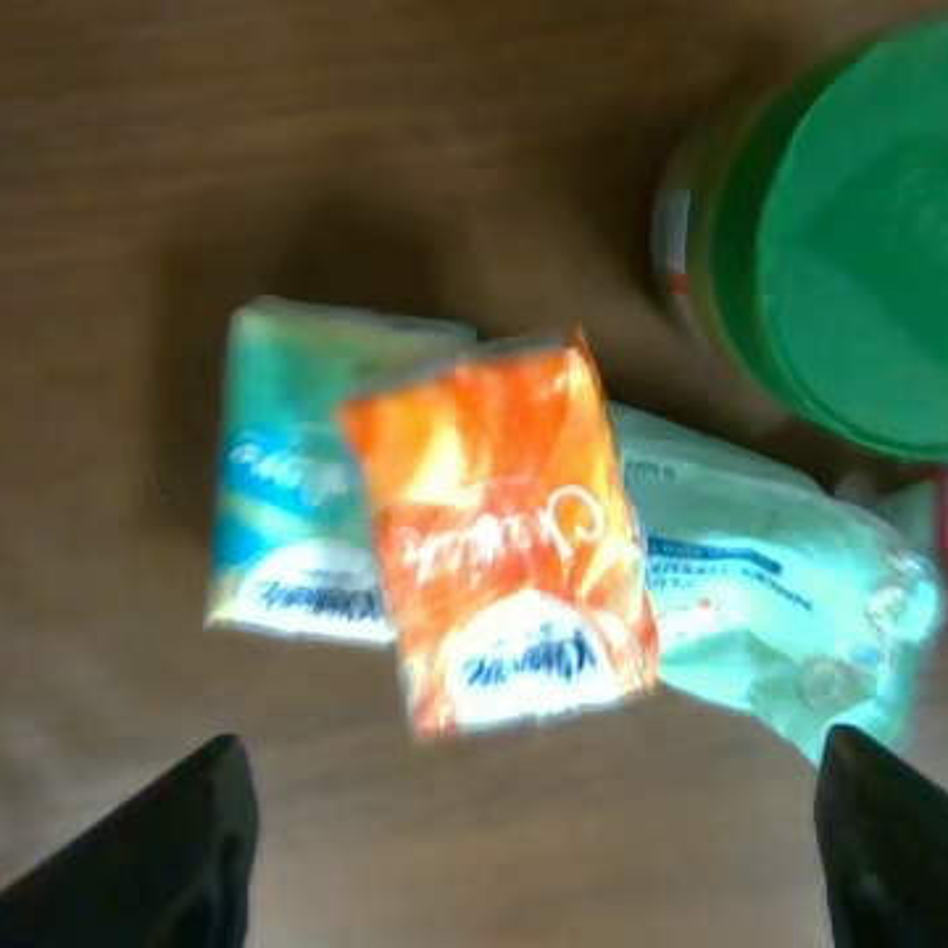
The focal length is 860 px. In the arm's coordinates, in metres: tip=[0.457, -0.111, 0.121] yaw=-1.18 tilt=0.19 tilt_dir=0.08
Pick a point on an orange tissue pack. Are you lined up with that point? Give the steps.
Orange tissue pack: at (483, 443)
Going straight down, the gripper lands at: (514, 536)
Gap right in the picture ≈ -0.006 m
Gap up in the picture ≈ 0.019 m
Picture right, in the arm's axes = (cos(yaw), sin(yaw)) = (cos(-1.18), sin(-1.18)) = (0.381, -0.925)
Picture up, in the arm's axes = (-sin(yaw), cos(yaw)) = (0.925, 0.381)
Move = gap right × picture right + gap up × picture up = -0.006 × (0.381, -0.925) + 0.019 × (0.925, 0.381) = (0.015, 0.013) m
Goal = tip + move = (0.457, -0.111) + (0.015, 0.013) = (0.472, -0.098) m
Length of the move = √(0.015² + 0.013²) = 0.01985 m
Lined up (within 0.02 m)? 0.01985 < 0.02, so yes
